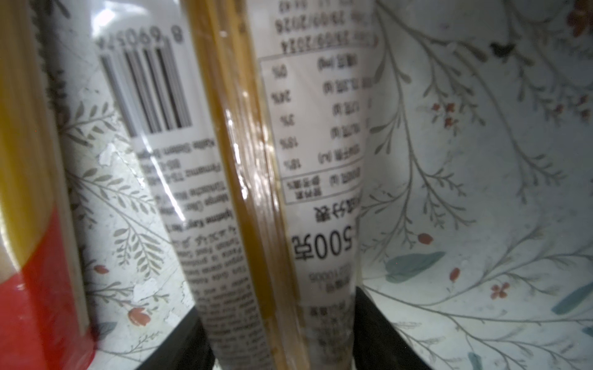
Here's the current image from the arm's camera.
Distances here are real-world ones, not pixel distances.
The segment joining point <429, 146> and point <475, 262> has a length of 7.2 centimetres.
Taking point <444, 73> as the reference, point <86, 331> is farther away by 2.2 centimetres.
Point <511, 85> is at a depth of 8.7 centimetres.
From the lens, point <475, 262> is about 11.4 centimetres away.
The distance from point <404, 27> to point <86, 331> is 19.8 centimetres.
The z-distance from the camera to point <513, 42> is 8.2 centimetres.
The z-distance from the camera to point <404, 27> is 7.9 centimetres.
